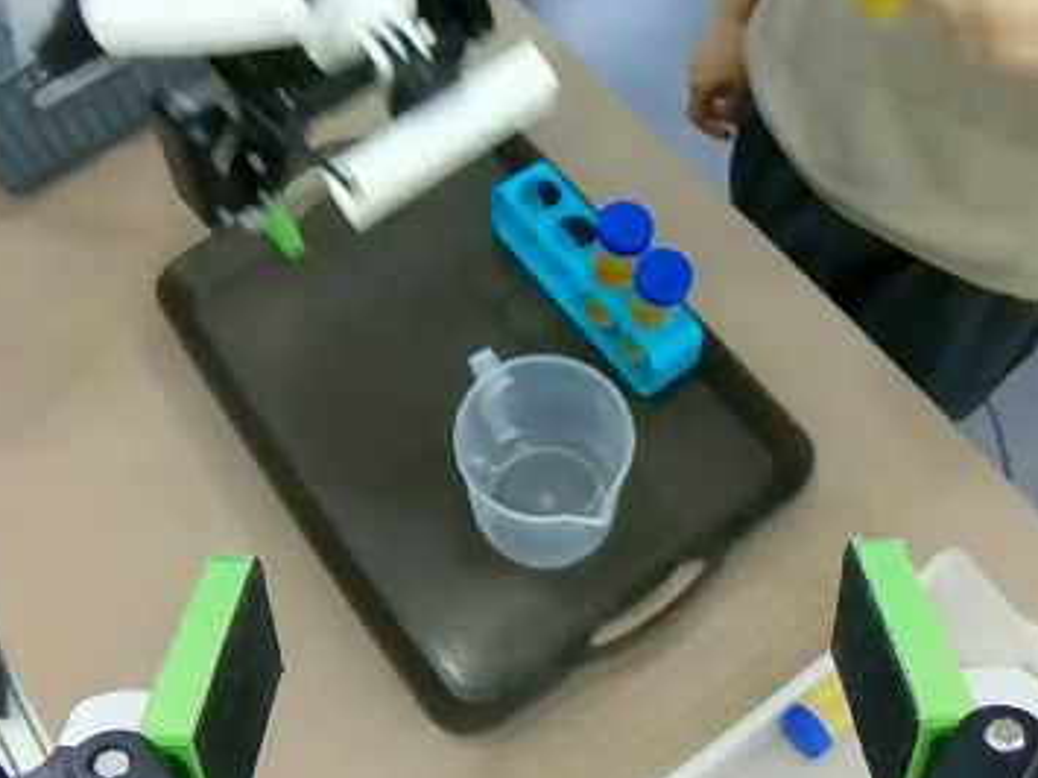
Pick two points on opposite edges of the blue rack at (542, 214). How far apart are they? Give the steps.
Physical size ≈ 17.4 cm
Edges: (506, 182), (682, 373)
Size in pixels = √((682 − 506)² + (373 − 182)²) = 260 px
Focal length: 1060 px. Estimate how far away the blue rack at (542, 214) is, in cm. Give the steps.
Distance from the camera = focal length × physical size ÷ size in pixels = 1060 × 17.4 ÷ 260 = 70.9 cm
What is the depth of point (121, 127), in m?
0.808
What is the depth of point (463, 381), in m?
0.697
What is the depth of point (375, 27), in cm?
31.1
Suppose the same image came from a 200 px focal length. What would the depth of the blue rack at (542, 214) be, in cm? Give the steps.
Distance from the camera = focal length × physical size ÷ size in pixels = 200 × 17.4 ÷ 260 = 13.4 cm
